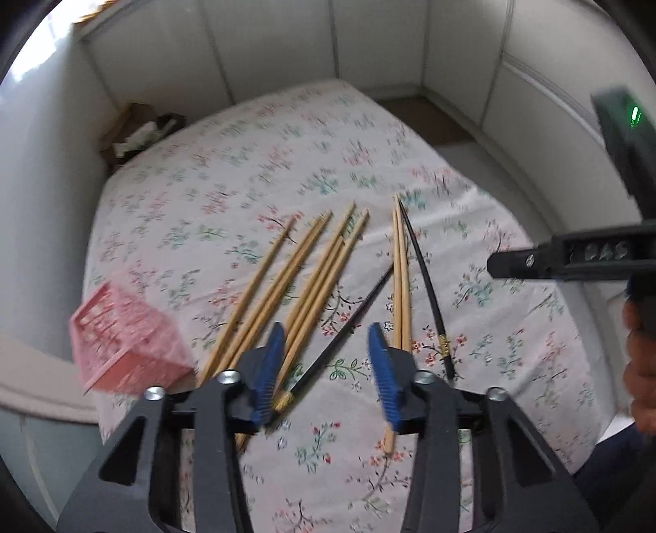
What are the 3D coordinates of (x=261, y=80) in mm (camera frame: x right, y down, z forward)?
(-234, -660, 681)

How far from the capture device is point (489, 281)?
0.225 meters

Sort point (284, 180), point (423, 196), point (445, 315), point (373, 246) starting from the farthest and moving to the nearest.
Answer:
point (284, 180) → point (423, 196) → point (373, 246) → point (445, 315)

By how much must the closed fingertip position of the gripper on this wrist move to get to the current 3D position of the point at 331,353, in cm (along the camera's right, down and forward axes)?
(0.3, 3.8, 8.3)

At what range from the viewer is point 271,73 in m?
0.669

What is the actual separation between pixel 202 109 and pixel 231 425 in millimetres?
971

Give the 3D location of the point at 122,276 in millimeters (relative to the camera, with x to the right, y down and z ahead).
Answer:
(-284, 9, 266)

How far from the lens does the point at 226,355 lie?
0.214 m

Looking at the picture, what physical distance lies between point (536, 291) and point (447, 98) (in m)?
0.961

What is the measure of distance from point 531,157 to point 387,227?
2.276 ft

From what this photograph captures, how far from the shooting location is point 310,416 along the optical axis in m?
0.189

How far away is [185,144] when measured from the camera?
379 mm

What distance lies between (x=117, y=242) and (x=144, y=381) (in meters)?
0.248

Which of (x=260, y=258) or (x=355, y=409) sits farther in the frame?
(x=260, y=258)

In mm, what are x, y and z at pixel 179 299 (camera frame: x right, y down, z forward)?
(-167, 33, 249)

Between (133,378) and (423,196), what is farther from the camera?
(423,196)

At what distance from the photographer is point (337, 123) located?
0.358m

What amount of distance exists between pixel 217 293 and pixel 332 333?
0.414 ft

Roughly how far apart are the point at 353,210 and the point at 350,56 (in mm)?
828

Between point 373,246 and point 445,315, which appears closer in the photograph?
point 445,315

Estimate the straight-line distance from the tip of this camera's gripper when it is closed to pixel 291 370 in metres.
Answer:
0.101

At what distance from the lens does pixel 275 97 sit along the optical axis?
0.412 metres

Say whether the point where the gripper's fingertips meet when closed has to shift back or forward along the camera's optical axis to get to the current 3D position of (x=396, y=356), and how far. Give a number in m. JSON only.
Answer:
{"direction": "back", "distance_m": 0.035}

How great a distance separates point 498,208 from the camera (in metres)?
0.266

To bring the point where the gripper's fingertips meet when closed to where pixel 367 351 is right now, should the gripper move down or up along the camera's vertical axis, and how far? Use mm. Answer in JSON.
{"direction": "down", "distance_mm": 37}

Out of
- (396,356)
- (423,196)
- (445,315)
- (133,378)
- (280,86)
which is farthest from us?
(280,86)

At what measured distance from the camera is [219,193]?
0.312m
